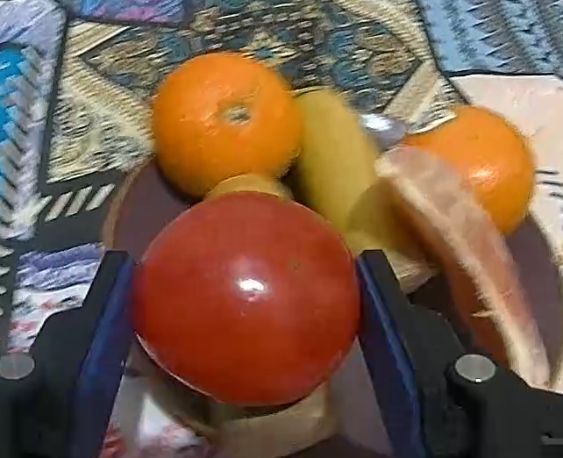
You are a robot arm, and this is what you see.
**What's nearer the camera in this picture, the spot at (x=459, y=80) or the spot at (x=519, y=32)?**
The spot at (x=459, y=80)

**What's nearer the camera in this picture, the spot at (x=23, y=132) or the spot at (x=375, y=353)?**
The spot at (x=375, y=353)

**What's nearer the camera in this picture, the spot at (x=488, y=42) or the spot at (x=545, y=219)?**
The spot at (x=545, y=219)

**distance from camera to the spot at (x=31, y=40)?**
251 mm

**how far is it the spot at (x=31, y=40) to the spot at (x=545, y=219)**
287 mm

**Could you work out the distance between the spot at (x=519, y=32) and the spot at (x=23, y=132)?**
353 mm

